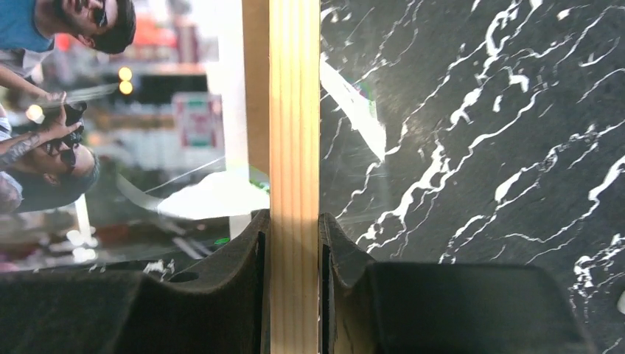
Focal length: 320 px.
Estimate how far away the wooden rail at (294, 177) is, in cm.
13.3
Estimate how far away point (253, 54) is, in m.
0.215
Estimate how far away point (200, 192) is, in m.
0.241
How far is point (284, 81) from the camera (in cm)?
12.7
